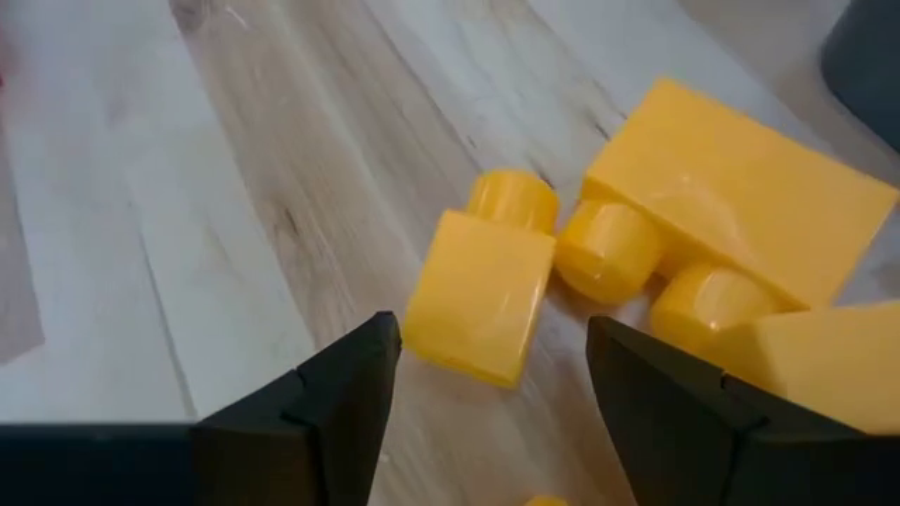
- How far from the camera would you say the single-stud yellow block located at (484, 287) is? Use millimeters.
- approx. 113 millimetres
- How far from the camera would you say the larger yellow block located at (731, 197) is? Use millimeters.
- approx. 115 millimetres
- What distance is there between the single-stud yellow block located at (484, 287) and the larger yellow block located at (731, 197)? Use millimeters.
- approx. 66 millimetres
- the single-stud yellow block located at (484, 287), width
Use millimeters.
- approx. 30 millimetres
